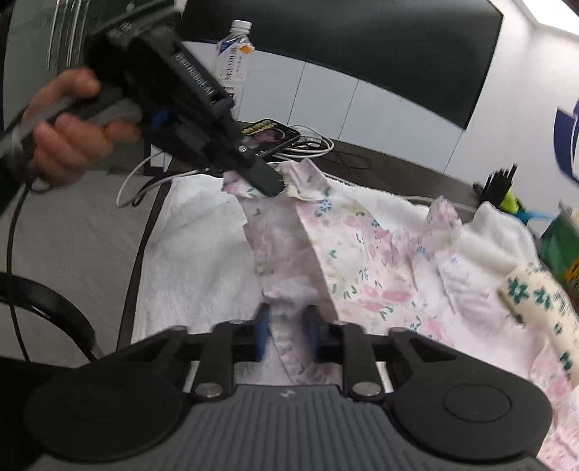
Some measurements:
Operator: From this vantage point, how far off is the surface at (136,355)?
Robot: Estimated at 7cm.
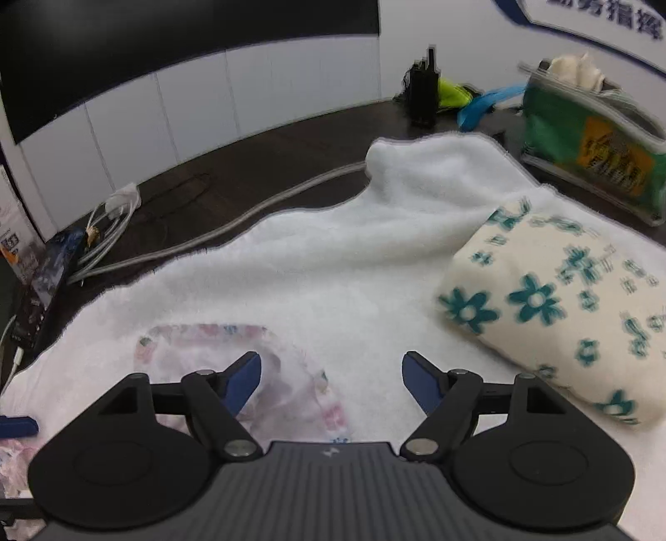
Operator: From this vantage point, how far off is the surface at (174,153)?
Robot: Estimated at 157cm.
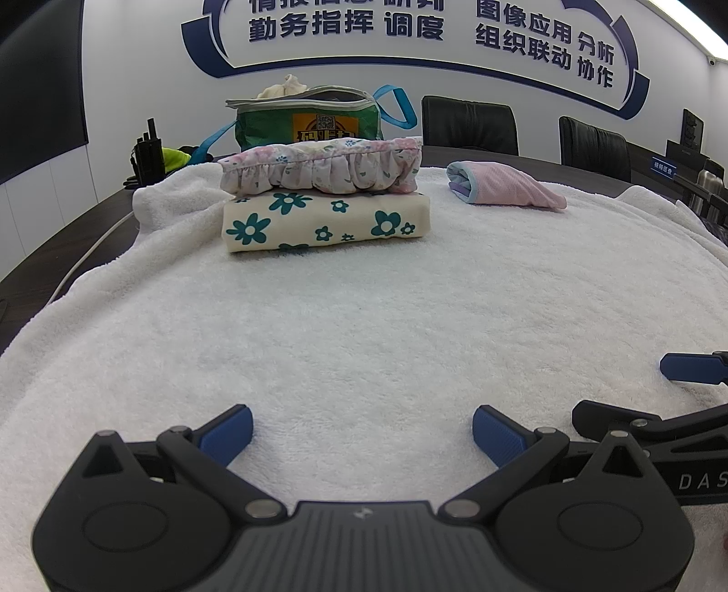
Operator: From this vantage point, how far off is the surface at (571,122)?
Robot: Estimated at 123cm.
